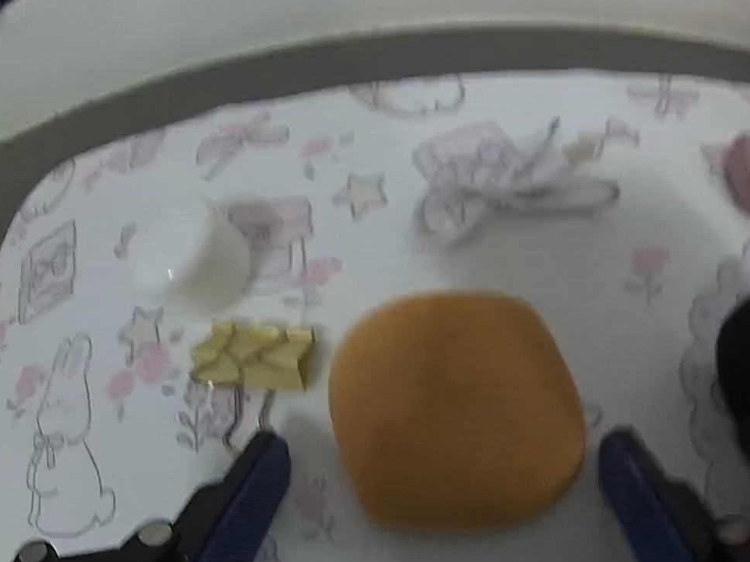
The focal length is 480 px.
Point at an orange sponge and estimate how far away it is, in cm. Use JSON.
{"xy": [456, 411], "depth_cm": 10.9}
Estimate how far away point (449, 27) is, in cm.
20.5
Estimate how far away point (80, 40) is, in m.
0.160
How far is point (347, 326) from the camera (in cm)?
13.2
